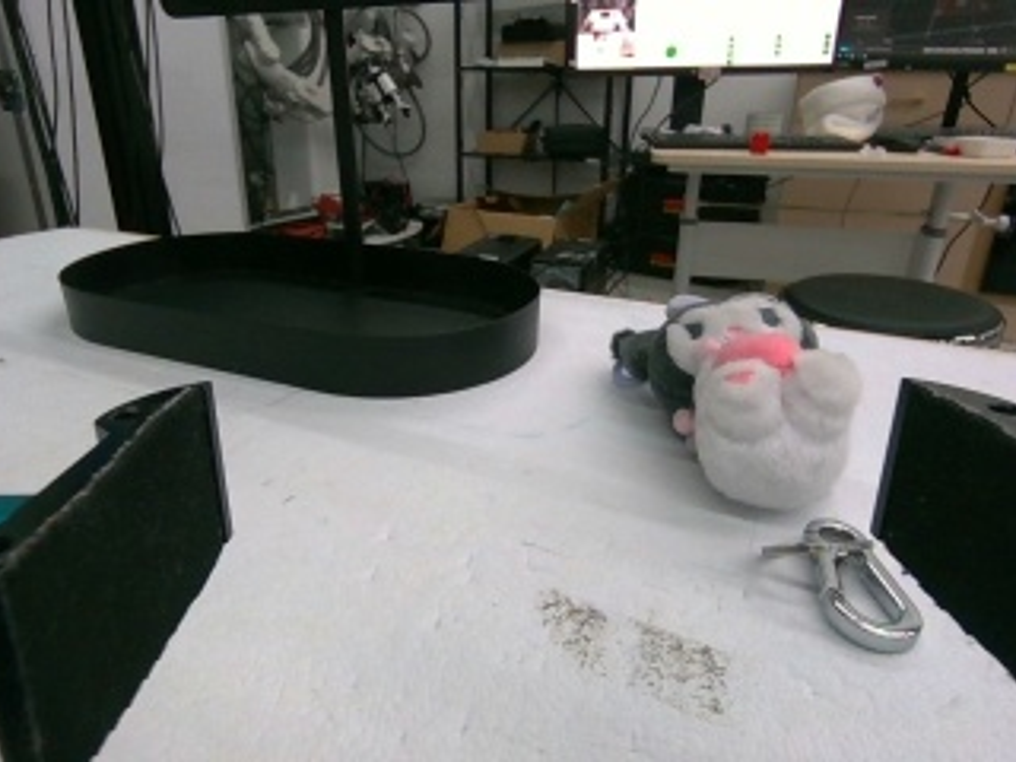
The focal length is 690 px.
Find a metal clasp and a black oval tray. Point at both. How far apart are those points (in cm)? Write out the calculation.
Metal clasp: at (839, 547), depth ≈ 20.3 cm
Black oval tray: at (369, 300), depth ≈ 44.3 cm
Gap across the image ≈ 20.2 cm
Depth gap = 44.3 - 20.3 = 24.0 cm
Distance = √(gap across the image² + depth gap²) = √(20.2² + 24.0²) = 31.4 cm
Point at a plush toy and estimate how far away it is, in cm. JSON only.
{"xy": [754, 388], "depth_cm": 21.0}
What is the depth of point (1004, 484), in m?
0.073
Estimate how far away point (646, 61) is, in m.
1.696
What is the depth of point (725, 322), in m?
0.258
